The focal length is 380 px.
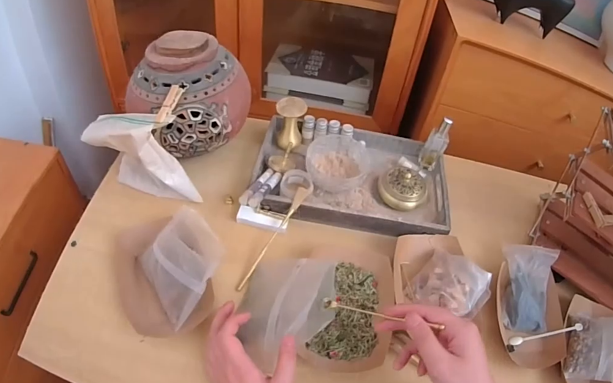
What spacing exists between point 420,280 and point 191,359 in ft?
1.05

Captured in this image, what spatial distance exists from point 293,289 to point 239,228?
5.97 inches

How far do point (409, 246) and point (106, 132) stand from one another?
462 millimetres

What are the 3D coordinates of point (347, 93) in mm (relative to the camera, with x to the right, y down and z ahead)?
(101, -242, 909)

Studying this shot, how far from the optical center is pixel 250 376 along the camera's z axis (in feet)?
1.15

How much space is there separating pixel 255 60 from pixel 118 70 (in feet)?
1.21

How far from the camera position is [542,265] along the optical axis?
0.50 m

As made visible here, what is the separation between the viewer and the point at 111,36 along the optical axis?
793mm

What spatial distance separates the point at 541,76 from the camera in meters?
0.65

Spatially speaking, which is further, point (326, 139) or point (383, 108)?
point (383, 108)

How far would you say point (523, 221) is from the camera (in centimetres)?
62.2

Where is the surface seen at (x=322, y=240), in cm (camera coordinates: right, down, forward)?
(2.2, 6.9, 52.4)

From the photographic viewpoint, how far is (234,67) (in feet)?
1.84

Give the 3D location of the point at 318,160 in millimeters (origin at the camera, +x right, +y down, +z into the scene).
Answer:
(20, -51, 612)

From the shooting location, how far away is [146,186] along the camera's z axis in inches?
22.14

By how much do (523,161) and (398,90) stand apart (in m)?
0.37

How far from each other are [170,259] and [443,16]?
0.71 metres

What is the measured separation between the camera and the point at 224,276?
50.3cm

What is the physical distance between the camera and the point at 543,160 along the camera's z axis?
0.81 metres
